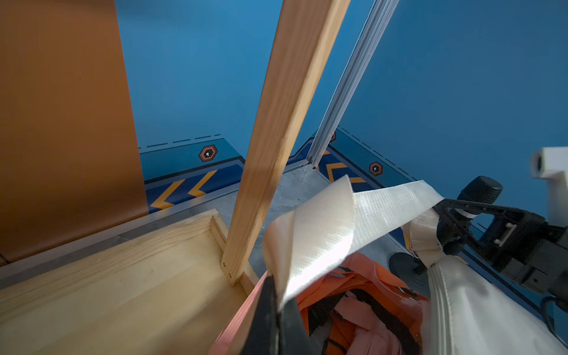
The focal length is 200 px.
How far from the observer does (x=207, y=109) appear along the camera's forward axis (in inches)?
15.44

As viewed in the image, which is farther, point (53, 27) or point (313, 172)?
point (313, 172)

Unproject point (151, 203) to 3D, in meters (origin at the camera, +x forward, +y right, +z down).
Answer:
(0.440, -0.280, 0.060)

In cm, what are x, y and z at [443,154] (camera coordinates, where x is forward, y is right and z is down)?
(52.9, 44.0, -4.9)

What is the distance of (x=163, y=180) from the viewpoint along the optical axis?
0.426 m

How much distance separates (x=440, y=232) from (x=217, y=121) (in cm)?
43.2

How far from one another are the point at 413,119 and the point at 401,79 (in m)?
0.112

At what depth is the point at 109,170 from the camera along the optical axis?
338 millimetres

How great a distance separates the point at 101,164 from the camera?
0.323 meters

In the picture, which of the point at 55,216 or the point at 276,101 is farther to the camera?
the point at 55,216

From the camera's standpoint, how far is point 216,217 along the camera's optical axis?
16.20 inches

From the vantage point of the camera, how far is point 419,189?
10.15 inches

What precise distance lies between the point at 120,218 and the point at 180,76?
11.82 inches

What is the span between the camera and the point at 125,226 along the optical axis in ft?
1.348

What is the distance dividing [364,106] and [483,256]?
511 mm

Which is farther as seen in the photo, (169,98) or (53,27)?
(169,98)

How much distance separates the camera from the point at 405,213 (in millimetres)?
210

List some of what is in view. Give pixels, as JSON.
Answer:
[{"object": "strap", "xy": [323, 230]}]
